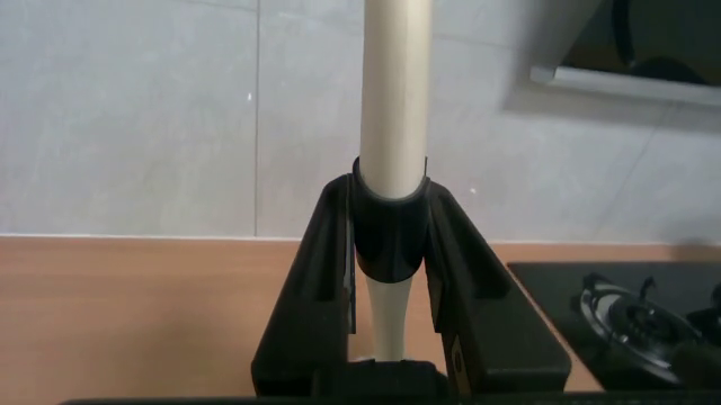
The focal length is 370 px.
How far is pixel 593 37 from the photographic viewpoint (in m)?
0.583

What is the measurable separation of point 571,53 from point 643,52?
13.1 centimetres

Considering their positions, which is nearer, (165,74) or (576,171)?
(165,74)

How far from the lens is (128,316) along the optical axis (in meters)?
0.495

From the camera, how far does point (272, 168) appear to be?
0.683m

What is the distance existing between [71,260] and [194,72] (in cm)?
35.2

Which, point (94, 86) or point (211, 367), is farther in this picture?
point (94, 86)

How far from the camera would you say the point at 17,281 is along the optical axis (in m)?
0.508

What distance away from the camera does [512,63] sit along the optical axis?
0.651 meters

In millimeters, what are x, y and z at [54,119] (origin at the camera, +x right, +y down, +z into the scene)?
(-484, -140, 571)

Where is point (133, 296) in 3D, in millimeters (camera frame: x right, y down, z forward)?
(-328, 130, 526)

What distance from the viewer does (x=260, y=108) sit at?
24.34 inches

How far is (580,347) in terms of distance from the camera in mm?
609

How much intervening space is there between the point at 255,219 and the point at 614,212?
0.883 metres

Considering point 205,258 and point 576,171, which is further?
point 576,171

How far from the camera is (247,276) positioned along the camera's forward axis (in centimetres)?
61.1

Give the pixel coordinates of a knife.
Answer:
[394, 101]

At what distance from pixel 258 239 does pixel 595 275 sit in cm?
75.2
